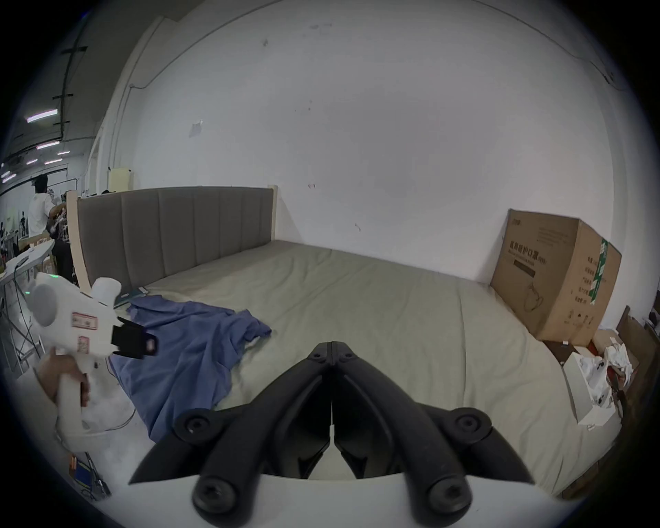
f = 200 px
Estimate how far from the lens the spot at (228, 131) is. Reply in plain English.
Approximately 123.4 centimetres.
Give the depth of the spot at (266, 109) relative to the camera. Reply in plain English.
Estimated at 109.7 centimetres.
So how far away from us is the spot at (362, 244) in this picture? Reply in plain English.
I'd say 118.6 centimetres.
Is it more than 100 centimetres from the camera to the spot at (446, 295)?
Nope
Please tell me the depth of the spot at (325, 270) as seen from the camera. Reply in plain English.
Its depth is about 88.3 centimetres.
